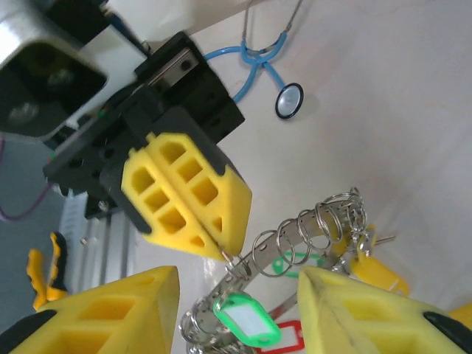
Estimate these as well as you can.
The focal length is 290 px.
A person stands opposite the camera, facing it. Is 'reach right from the yellow tag located at x=377, y=273' the right advice for getting the red tag located at x=292, y=340? Answer: yes
If the red tag located at x=292, y=340 started tipping sideways toward the yellow tag located at x=377, y=273, which side of the red tag located at x=292, y=340, left or right as the camera sees it, would need a brace? Answer: right
